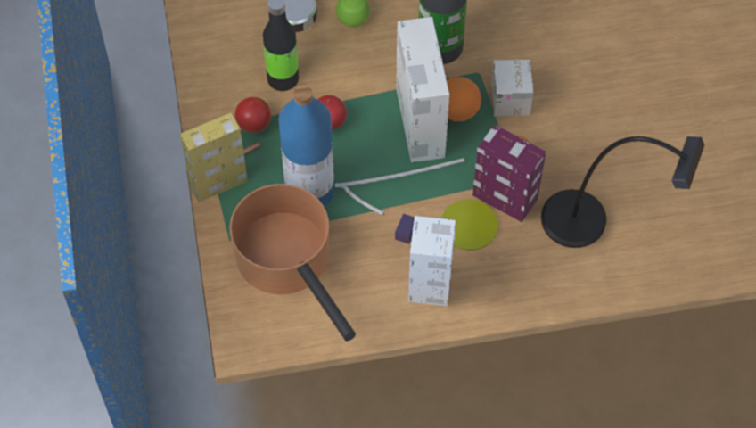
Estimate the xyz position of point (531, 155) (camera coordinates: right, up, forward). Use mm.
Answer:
(262, 100, 2702)

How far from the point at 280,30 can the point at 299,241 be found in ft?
1.236

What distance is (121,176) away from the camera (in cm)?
362.4

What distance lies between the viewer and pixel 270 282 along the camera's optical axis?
8.895ft

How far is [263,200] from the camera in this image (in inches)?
109.43

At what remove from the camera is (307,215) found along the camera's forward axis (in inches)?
110.69

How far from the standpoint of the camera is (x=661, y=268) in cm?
277.9

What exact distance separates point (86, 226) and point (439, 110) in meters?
0.636

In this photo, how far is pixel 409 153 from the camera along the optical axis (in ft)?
9.487

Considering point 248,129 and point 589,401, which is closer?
point 248,129

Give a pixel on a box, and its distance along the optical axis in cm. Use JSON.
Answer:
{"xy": [512, 87], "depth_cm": 287.8}

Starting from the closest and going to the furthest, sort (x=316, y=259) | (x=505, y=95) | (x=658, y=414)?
(x=316, y=259)
(x=505, y=95)
(x=658, y=414)

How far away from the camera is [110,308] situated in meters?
2.812

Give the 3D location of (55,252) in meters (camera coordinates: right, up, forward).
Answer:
(-0.721, -0.087, 3.544)

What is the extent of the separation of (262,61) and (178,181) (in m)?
0.715

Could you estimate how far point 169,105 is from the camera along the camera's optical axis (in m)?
3.742

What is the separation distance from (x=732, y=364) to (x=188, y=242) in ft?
4.021
